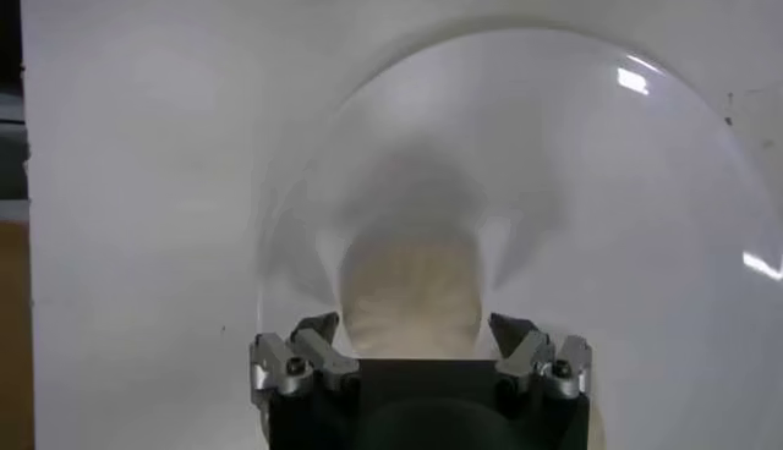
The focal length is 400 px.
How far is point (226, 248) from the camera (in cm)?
24.2
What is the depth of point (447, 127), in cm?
23.2
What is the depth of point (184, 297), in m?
0.241
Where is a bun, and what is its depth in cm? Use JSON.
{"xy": [410, 294], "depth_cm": 26.1}
